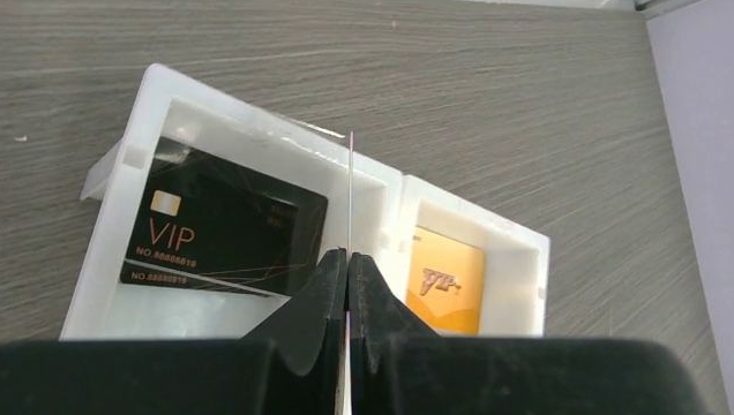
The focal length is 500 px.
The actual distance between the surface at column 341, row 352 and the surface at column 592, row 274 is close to 45.0 cm.
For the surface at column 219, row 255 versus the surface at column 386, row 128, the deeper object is the surface at column 386, row 128.
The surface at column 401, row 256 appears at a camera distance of 22.8 cm.
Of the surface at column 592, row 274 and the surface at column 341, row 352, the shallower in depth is the surface at column 341, row 352.
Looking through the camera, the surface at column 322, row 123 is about 30.5 cm away.
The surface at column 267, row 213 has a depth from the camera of 23.5 cm.
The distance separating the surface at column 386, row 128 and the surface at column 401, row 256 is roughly 13.3 cm.
